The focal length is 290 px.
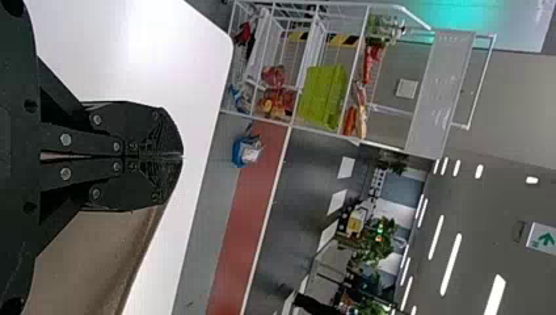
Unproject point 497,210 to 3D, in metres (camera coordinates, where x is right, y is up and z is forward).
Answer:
(3.190, -0.791, 4.085)

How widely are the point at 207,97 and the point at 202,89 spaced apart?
0.03 meters

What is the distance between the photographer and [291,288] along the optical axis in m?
5.29

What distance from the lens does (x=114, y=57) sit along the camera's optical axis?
46.0 cm

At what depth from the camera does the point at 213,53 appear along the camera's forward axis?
665 mm

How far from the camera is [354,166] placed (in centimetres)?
841.7

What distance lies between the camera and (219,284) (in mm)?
2825

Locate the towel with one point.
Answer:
[99,263]

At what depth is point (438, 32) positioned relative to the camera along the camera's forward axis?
154.9 cm

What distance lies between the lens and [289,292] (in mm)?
5235

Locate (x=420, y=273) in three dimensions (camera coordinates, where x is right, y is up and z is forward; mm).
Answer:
(4157, -3435, 8243)

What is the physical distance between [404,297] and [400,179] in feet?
18.08

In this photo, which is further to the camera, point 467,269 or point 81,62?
point 467,269

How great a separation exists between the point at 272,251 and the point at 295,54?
8.527ft

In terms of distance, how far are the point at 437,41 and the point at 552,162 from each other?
40.49 inches

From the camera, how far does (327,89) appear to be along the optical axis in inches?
61.69

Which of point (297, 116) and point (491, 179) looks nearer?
point (297, 116)

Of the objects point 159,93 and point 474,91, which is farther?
point 474,91
